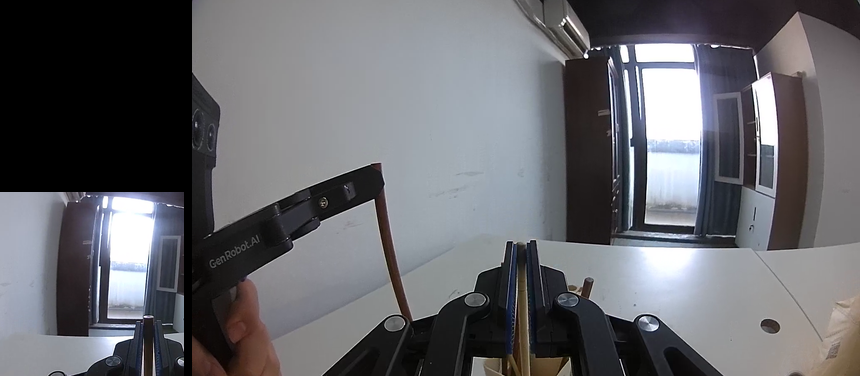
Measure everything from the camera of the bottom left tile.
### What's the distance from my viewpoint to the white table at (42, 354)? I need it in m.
0.74 m.

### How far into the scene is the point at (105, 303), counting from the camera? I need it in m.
3.31 m.

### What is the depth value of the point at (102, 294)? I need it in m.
3.29 m.

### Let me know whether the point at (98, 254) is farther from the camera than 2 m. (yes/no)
Yes.

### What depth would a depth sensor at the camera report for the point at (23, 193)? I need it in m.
1.02 m.

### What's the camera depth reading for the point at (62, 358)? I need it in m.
0.73 m.

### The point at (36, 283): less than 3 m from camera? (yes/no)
Yes.

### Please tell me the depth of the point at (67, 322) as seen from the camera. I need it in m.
2.32 m.

